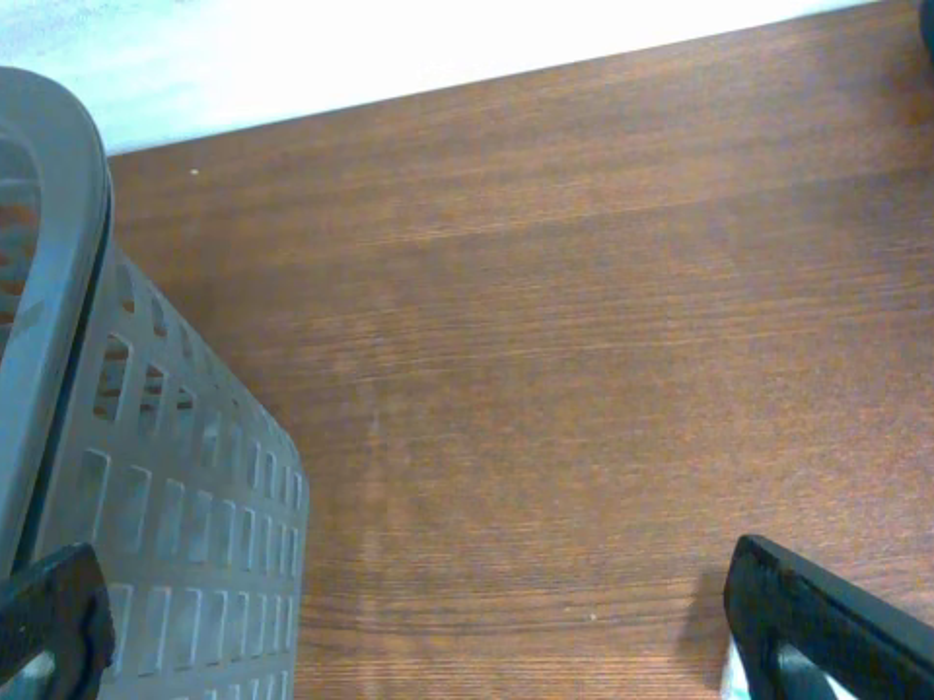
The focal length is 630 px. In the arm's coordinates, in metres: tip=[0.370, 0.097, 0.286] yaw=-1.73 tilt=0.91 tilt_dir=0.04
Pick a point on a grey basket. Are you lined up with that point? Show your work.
Grey basket: at (26, 417)
Spot straight below the gripper: (544, 621)
Error right in the image ≈ -0.094 m
Error up in the image ≈ 0.036 m
Image right, in the arm's axes = (cos(yaw), sin(yaw)) = (cos(-1.73), sin(-1.73)) = (-0.159, -0.987)
Image up, in the arm's axes = (-sin(yaw), cos(yaw)) = (0.987, -0.159)
Move = error right × image right + error up × image up = -0.094 × (-0.159, -0.987) + 0.036 × (0.987, -0.159) = (0.050, 0.087) m
Target = tip + move = (0.370, 0.097) + (0.050, 0.087) = (0.420, 0.184) m
Length of the move = √(0.050² + 0.087²) = 0.100 m
Lined up (within 0.02 m)? 0.100 ≥ 0.02, so no
